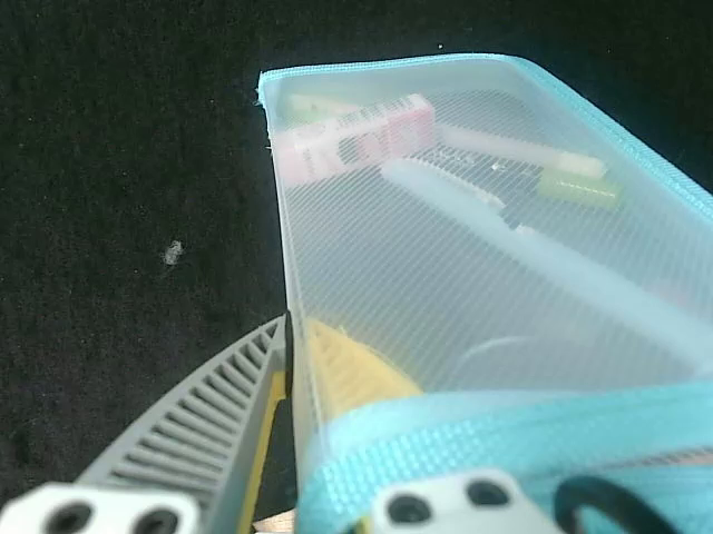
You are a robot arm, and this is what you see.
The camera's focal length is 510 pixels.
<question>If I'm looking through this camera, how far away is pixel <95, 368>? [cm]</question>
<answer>about 25.0 cm</answer>
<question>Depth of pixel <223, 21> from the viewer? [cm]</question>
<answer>about 22.5 cm</answer>
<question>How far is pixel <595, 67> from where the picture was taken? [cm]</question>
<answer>about 23.7 cm</answer>
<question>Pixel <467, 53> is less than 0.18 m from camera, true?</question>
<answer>no</answer>
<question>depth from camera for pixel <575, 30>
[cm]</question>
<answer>about 23.4 cm</answer>
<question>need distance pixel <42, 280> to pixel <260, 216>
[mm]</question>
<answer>about 108 mm</answer>
